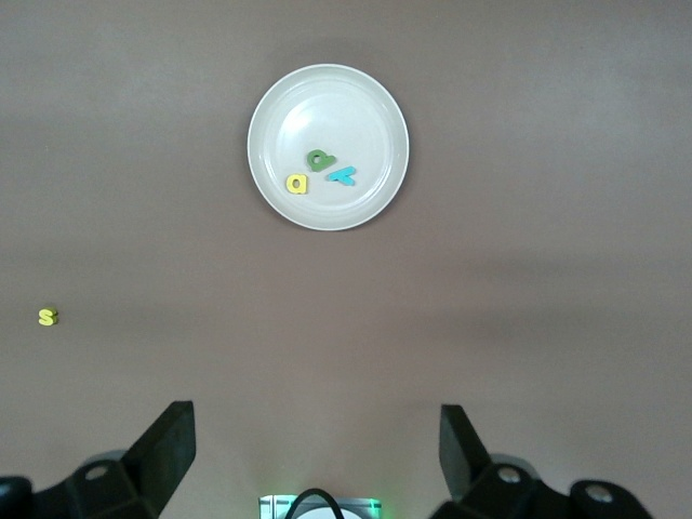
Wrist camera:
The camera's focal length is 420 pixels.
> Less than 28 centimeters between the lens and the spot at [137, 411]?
no
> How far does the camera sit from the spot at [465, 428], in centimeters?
12.7
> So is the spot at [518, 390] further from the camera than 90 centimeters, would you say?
no
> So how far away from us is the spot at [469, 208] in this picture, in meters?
0.552
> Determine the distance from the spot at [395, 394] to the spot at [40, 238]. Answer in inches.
21.4
